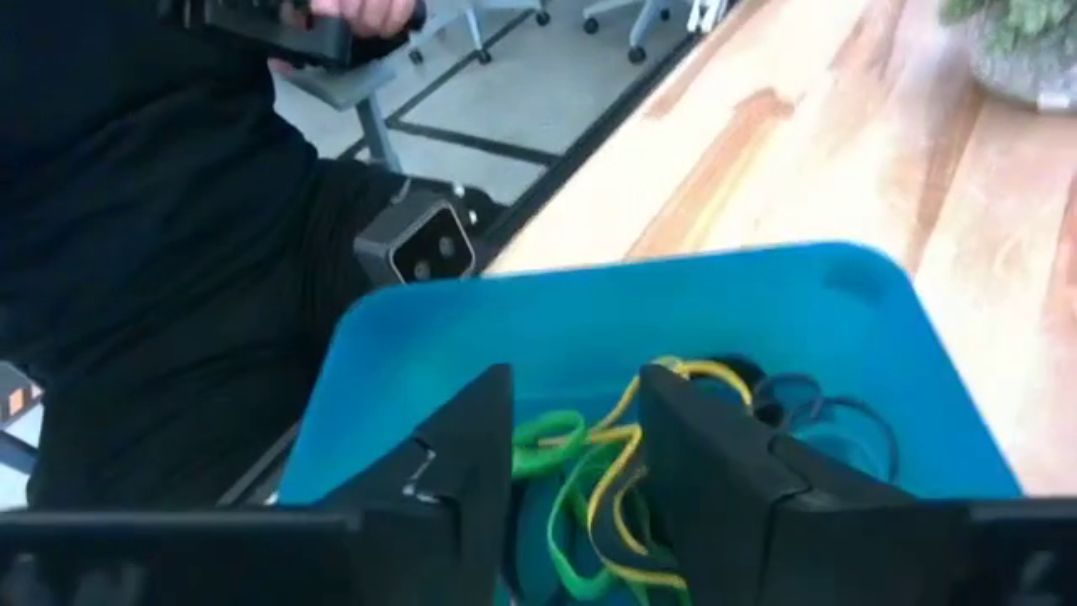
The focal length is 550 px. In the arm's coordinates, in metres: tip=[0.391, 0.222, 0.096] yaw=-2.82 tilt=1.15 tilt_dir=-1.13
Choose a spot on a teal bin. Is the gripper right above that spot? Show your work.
Teal bin: at (810, 305)
Going straight down, the gripper lands at: (638, 544)
Offset right in the picture ≈ 0.070 m
Offset up in the picture ≈ 0.067 m
Picture right, in the arm's axes = (cos(yaw), sin(yaw)) = (cos(-2.82), sin(-2.82)) = (-0.949, -0.316)
Picture up, in the arm's axes = (-sin(yaw), cos(yaw)) = (0.316, -0.949)
Move = offset right × picture right + offset up × picture up = 0.070 × (-0.949, -0.316) + 0.067 × (0.316, -0.949) = (-0.045, -0.086) m
Goal = tip + move = (0.391, 0.222) + (-0.045, -0.086) = (0.346, 0.136) m
Distance to move = √((-0.045)² + (-0.086)²) = 0.097 m
Lined up (within 0.02 m)? 0.097 ≥ 0.02, so no
